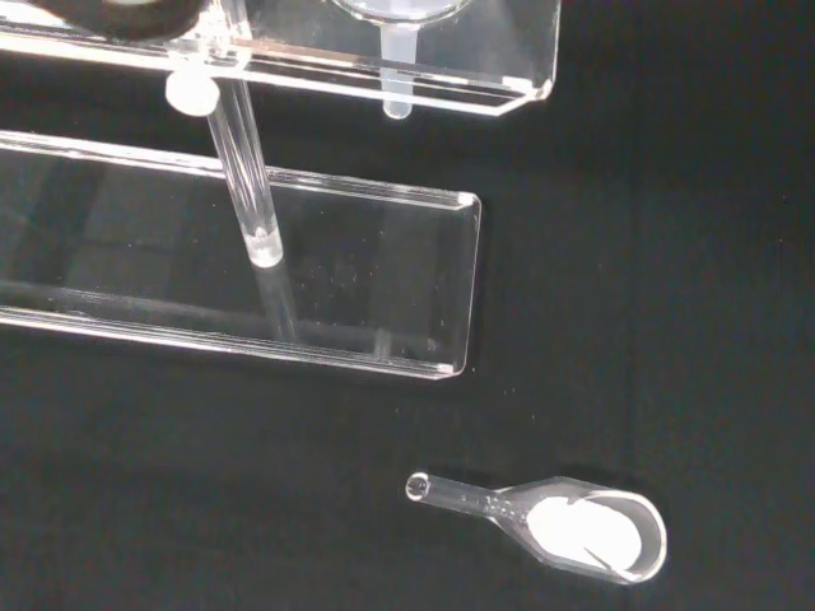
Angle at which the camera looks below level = 65 degrees
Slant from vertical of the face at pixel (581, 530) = 80 degrees
